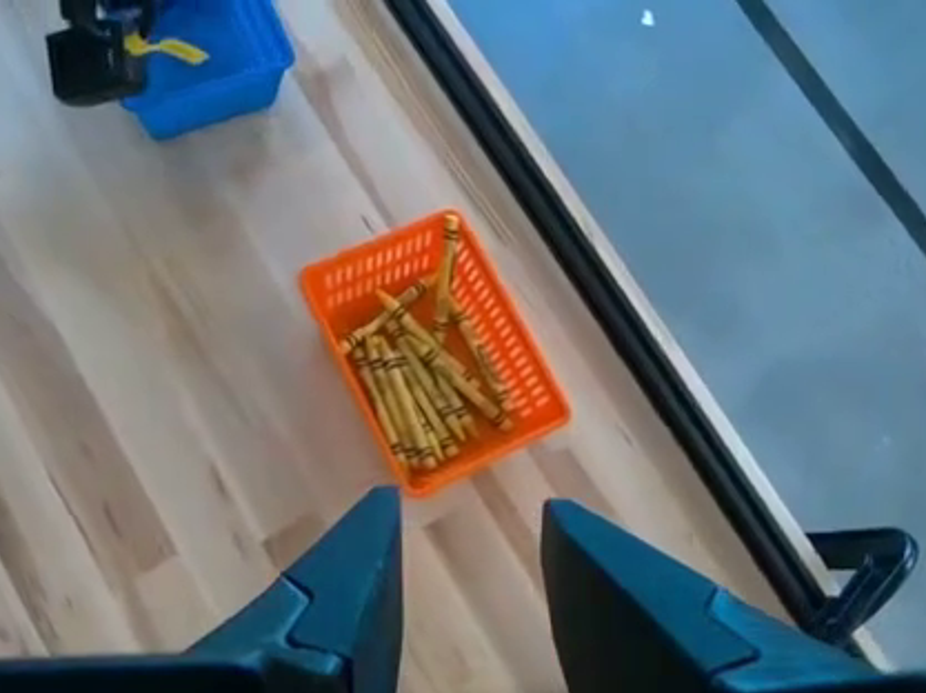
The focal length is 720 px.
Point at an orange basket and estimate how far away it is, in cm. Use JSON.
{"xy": [531, 365], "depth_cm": 44.6}
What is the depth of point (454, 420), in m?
0.47
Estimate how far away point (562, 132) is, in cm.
160.2
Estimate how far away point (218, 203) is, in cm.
49.1
